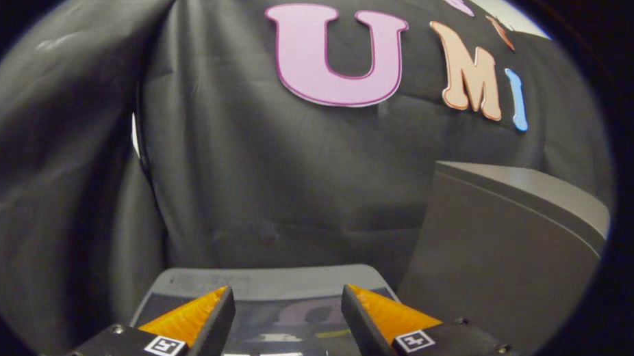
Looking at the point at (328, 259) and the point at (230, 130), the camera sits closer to the point at (230, 130).
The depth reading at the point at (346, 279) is 299 mm.
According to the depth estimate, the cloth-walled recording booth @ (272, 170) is 455 mm from the camera.
